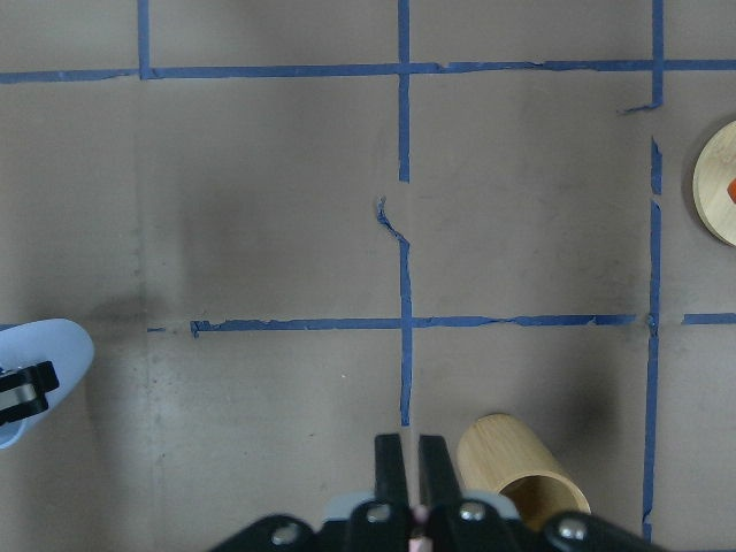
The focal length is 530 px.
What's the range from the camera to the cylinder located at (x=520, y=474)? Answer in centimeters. about 39.2cm
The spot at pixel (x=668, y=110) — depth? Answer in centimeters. about 49.5cm
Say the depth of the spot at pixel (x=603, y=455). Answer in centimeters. about 52.0cm
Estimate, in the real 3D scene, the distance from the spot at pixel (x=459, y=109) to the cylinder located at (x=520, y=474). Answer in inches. about 12.6in
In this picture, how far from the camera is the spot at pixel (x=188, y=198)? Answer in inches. about 19.8in
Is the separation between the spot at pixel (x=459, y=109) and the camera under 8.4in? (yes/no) no
